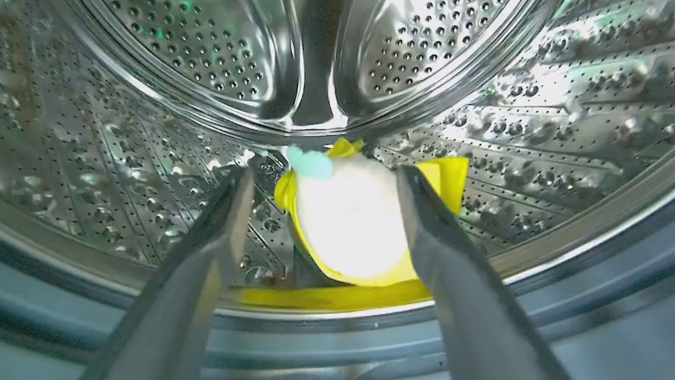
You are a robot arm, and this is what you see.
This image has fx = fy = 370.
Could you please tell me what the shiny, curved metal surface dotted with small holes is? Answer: A washing machine or dryer drum
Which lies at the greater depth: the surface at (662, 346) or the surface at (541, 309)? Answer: surface at (541, 309)
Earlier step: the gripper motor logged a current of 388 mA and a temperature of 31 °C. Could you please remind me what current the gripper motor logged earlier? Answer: The gripper motor logged a current of 388 mA.
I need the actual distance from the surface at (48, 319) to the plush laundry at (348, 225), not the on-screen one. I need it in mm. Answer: 124
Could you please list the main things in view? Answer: Metal drum, yellow and white item, gripper fingers
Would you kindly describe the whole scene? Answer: The camera looks into a shiny, perforated metal drum, like that of a washing machine or dryer. A soft-looking yellow and white item with a small mint-green part lies near the front of the drum. Two dark gripper fingers reach in on either side of it.
